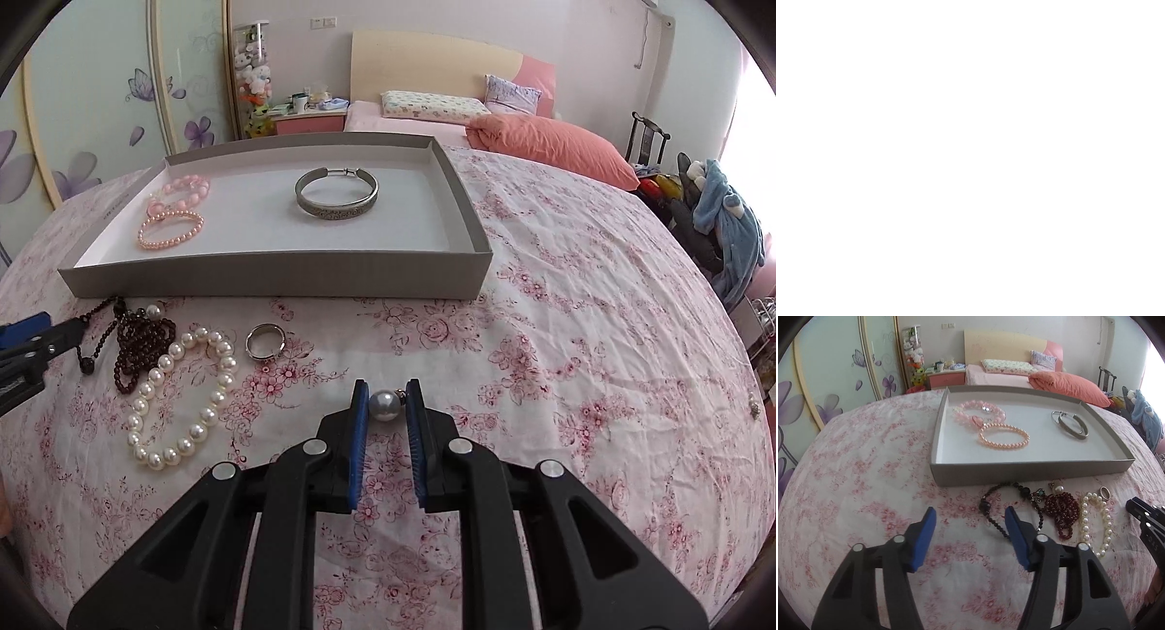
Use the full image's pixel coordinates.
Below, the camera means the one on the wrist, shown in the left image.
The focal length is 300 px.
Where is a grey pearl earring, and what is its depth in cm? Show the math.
Location: (385, 406)
Opposite edges: (385, 390), (385, 422)
Span in the image = 422 − 390 = 32 px
Actual span ≈ 1.3 cm
Distance from the camera = focal length × actual span / span in the image = 300 × 1.3 / 32 = 12.2 cm
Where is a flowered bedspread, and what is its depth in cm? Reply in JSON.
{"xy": [582, 289], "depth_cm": 18.3}
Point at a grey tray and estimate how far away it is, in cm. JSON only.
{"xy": [271, 276], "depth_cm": 14.7}
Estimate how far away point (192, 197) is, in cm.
22.4
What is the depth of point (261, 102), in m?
1.517
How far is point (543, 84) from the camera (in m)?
1.478
